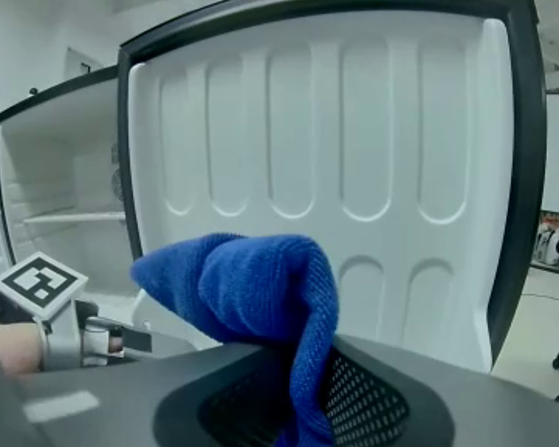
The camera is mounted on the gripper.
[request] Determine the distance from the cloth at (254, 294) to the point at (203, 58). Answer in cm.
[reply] That's roughly 22.5 cm.
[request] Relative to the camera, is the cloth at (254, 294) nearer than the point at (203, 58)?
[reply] Yes.
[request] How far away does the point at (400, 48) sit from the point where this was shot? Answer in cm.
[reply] Maybe 14.8 cm.
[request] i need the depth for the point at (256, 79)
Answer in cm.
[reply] 18.8 cm or so.
